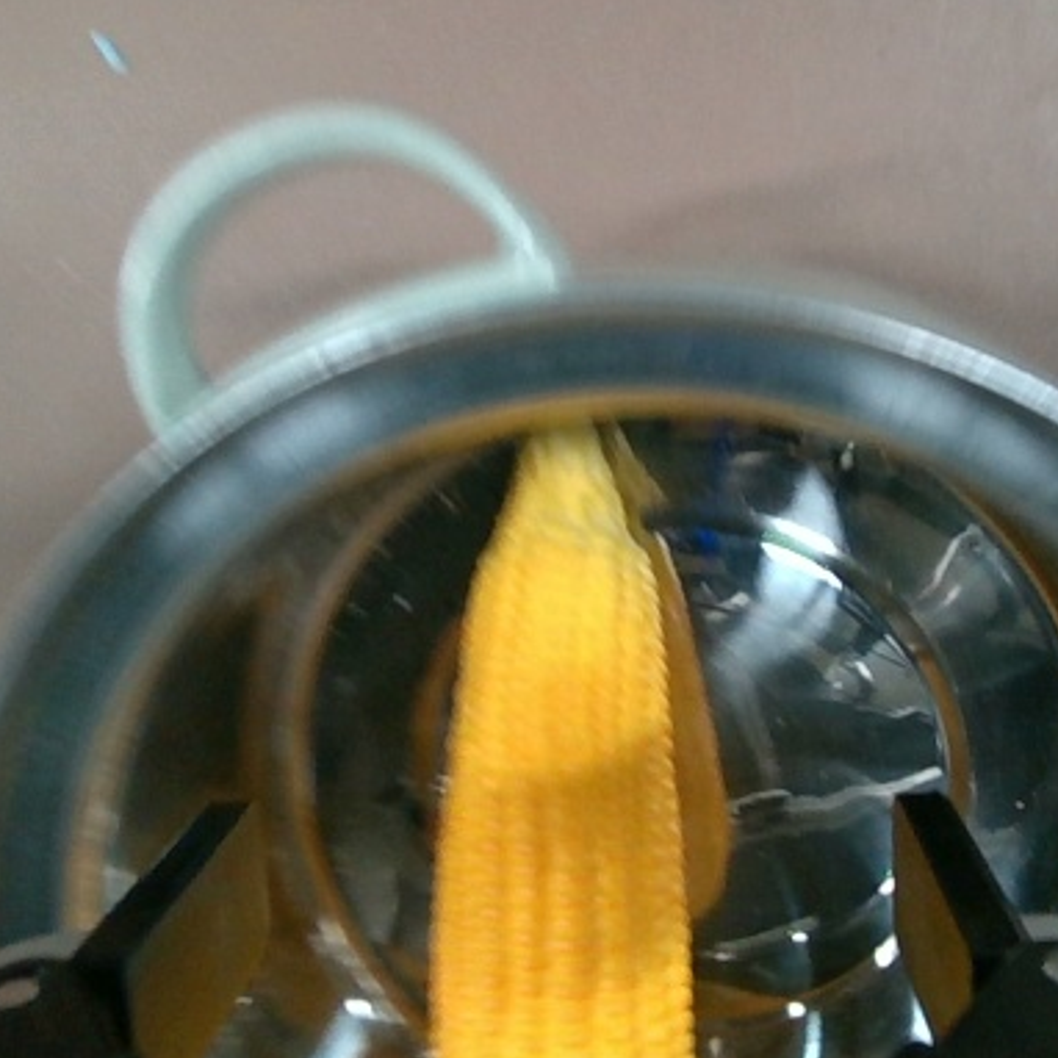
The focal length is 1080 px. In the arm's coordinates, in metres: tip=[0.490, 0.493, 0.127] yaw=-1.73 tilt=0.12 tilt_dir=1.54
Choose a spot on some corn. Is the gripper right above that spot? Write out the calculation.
Corn: pixel (566, 857)
Where the gripper would land: (598, 771)
Gap right in the image: about -0.005 m
Gap up in the image: about -0.012 m
Image right, in the arm's axes = (cos(yaw), sin(yaw)) = (cos(-1.73), sin(-1.73)) = (-0.159, -0.987)
Image up, in the arm's axes = (-sin(yaw), cos(yaw)) = (0.987, -0.159)
Move = gap right * image right + gap up * image up = -0.005 * (-0.159, -0.987) + (-0.012) * (0.987, -0.159) = (-0.011, 0.007) m
Target = tip + move = (0.490, 0.493) + (-0.011, 0.007) = (0.479, 0.500) m
Distance to move = sqrt((-0.011)^2 + 0.007^2) = 0.013 m
Lined up (within 0.02 m)? 0.013 < 0.02, so yes
